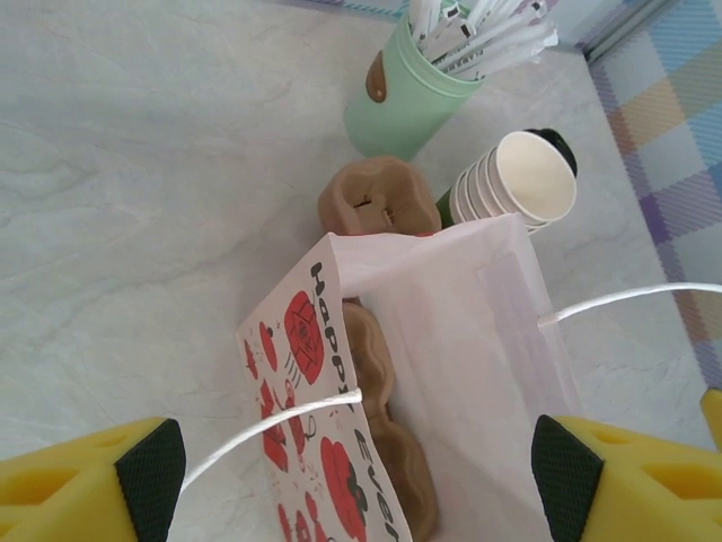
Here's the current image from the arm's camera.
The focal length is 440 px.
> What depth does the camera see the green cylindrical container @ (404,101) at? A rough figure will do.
The distance between the lens and the green cylindrical container @ (404,101) is 45cm.
